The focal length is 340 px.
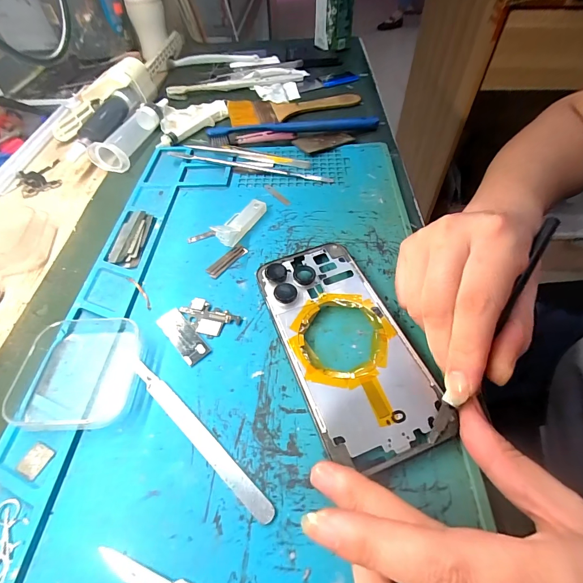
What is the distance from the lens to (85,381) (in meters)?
0.200

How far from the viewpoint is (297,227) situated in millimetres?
277

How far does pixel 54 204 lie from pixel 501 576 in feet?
1.304

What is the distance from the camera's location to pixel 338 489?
0.157 meters

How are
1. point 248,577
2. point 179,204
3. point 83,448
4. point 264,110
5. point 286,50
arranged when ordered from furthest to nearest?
point 286,50
point 264,110
point 179,204
point 83,448
point 248,577

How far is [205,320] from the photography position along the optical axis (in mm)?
226

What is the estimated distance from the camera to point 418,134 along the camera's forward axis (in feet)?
3.831

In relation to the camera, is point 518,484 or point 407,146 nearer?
point 518,484

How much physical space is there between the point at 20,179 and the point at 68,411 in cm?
28.6

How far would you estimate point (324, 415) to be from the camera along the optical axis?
7.22 inches

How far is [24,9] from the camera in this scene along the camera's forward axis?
0.491 meters

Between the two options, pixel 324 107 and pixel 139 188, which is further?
pixel 324 107

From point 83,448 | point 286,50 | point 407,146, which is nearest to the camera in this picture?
point 83,448

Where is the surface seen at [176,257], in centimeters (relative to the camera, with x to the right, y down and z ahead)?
(-9.1, -2.8, 26.4)

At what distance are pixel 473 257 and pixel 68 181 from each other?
1.242 feet

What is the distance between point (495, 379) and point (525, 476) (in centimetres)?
4.1

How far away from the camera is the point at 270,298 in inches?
8.89

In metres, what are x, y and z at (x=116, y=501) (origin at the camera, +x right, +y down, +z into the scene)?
(-0.085, 0.101, 0.168)

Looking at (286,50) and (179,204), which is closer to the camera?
(179,204)

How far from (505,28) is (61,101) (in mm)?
766

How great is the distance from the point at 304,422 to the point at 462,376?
0.085m

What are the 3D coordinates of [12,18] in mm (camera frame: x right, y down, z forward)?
(-443, -435, 501)

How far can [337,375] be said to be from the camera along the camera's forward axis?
0.196 meters
